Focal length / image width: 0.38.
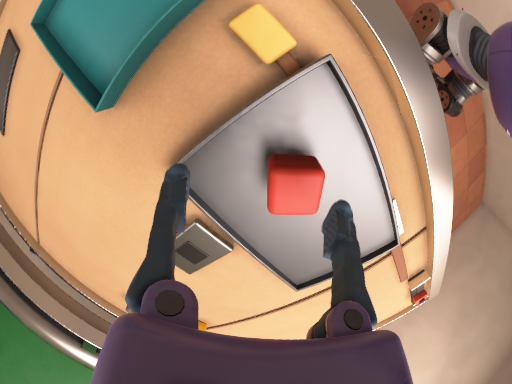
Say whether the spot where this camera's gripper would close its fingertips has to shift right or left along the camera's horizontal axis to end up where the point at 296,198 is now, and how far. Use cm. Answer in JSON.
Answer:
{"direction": "right", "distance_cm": 3.5}

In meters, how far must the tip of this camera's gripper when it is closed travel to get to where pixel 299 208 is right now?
0.069

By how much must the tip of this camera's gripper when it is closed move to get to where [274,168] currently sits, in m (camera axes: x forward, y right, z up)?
(0.039, 0.013, 0.026)

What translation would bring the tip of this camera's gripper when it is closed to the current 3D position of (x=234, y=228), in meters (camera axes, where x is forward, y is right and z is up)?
(0.135, -0.034, -0.047)

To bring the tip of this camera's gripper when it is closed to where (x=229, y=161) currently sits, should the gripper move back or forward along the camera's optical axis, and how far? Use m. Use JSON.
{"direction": "forward", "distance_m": 0.079}

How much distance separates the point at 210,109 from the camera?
19.4 cm

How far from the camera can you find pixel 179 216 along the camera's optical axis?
97 mm

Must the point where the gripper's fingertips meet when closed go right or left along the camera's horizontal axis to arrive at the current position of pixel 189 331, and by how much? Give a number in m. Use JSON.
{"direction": "left", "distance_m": 0.019}

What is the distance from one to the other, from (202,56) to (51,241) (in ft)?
2.178

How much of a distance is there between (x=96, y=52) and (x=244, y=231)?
0.326 meters

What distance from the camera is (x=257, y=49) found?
145 mm

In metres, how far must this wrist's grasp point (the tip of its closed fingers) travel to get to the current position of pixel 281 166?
0.052

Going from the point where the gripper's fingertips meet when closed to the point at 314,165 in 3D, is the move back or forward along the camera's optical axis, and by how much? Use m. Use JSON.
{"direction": "forward", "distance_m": 0.042}

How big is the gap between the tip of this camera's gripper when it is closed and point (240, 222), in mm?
136

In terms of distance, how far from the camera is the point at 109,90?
144mm

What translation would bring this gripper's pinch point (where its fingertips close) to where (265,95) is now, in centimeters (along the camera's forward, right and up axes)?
(2.6, 0.5, 9.3)

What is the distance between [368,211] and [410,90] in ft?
0.570

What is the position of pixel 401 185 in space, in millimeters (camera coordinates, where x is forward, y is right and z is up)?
(242, 226, 10)

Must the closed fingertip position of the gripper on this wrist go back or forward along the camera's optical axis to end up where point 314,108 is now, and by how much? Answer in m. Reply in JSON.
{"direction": "forward", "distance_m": 0.042}

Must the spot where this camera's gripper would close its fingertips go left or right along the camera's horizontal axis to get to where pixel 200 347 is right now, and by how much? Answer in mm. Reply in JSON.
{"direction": "left", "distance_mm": 16}
